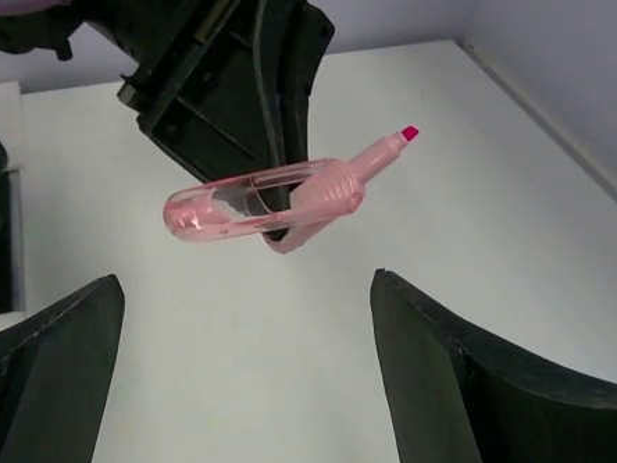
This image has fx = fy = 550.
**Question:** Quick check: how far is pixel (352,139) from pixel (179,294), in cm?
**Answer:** 31.5

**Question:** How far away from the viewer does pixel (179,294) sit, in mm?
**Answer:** 533

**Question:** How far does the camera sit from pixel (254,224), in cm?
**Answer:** 21.0

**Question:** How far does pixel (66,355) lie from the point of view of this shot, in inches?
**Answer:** 4.1

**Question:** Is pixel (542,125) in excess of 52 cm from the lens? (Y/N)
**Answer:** Y

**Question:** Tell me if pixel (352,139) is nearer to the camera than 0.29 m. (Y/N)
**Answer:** N

